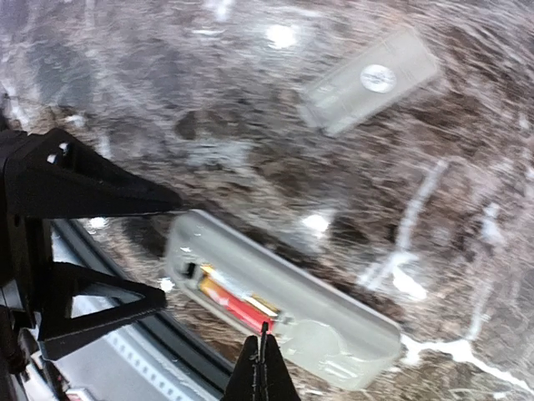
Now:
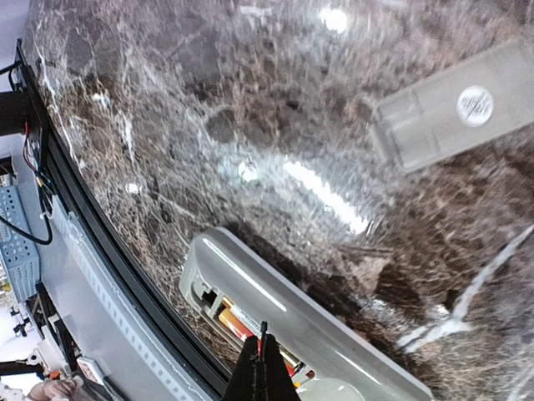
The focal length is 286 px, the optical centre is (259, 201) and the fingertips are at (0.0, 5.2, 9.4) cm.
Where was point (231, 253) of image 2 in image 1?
[207, 228]
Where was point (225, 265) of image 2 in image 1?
[203, 236]
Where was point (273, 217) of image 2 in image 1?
[235, 193]
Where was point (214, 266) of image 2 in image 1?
[194, 239]
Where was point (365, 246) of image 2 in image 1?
[313, 202]
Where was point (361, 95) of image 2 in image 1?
[291, 86]
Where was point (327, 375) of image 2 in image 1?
[304, 318]
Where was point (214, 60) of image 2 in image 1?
[176, 75]
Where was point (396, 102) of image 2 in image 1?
[316, 86]
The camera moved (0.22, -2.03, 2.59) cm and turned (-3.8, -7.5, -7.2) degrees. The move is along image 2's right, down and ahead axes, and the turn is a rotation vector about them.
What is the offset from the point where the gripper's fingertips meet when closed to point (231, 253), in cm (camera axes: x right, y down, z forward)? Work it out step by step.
Match in image 1: (207, 228)
Lens distortion: small
Corrected for the turn = (207, 228) rotated by (3.8, 7.5, 7.2) degrees = (243, 204)
Disparity in y = 204 − 253 = -49 px
Pixels from centre = 204 − 201 = 3 px
Depth = (focal length × move down − pixels from centre × move ahead) ÷ disparity = (286 × (-2.03) − 3 × 2.59) ÷ (-49) = (-580.58 − 7.77) ÷ (-49) = -588.35 ÷ (-49) = 12.0 cm
Right of the camera = (x − centre x) × depth ÷ focal length = (231 − 259) × 12.0 ÷ 286 = -1.2 cm
Down from the camera = (y − centre y) × depth ÷ focal length = (253 − 201) × 12.0 ÷ 286 = 2.2 cm
From the fingertips = (right, down, depth) − fingertips = (-1.2, 2.2, 12.0) − (0.0, 5.2, 9.4) = (-1.2, -3.0, 2.6) cm
Between the fingers? no
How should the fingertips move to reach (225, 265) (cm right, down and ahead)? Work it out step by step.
Match in image 1: (203, 236)
Lens distortion: small
Corrected for the turn = (203, 236) rotated by (3.8, 7.5, 7.2) degrees = (239, 212)
Disparity in y = 212 − 265 = -53 px
Pixels from centre = 212 − 201 = 11 px
Depth = (focal length × move down − pixels from centre × move ahead) ÷ disparity = (286 × (-2.03) − 11 × 2.59) ÷ (-53) = (-580.58 − 28.49) ÷ (-53) = -609.07 ÷ (-53) = 11.5 cm
Right of the camera = (x − centre x) × depth ÷ focal length = (225 − 259) × 11.5 ÷ 286 = -1.4 cm
Down from the camera = (y − centre y) × depth ÷ focal length = (265 − 201) × 11.5 ÷ 286 = 2.6 cm
From the fingertips = (right, down, depth) − fingertips = (-1.4, 2.6, 11.5) − (0.0, 5.2, 9.4) = (-1.4, -2.6, 2.1) cm
Between the fingers? no
